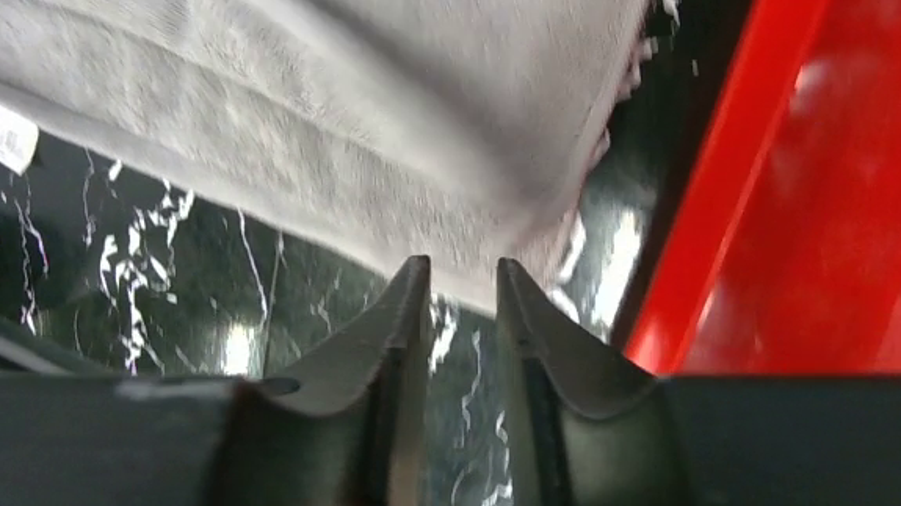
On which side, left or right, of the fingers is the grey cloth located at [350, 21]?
left
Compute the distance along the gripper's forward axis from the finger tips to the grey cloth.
12.9 cm
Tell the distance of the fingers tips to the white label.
30.6 cm
